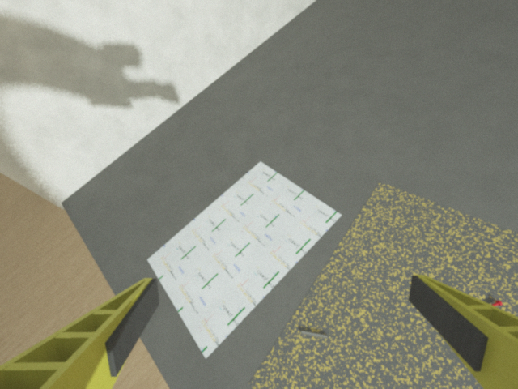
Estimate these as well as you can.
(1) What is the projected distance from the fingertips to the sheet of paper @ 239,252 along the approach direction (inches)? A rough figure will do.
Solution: 12 in.
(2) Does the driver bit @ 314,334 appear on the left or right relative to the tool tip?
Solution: Right.
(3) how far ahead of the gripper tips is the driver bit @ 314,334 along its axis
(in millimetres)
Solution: 188 mm.
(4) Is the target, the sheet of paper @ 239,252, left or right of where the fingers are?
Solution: Left.
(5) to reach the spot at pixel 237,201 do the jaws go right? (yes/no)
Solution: No.
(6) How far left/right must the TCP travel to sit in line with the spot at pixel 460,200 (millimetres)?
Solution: Right 301 mm.
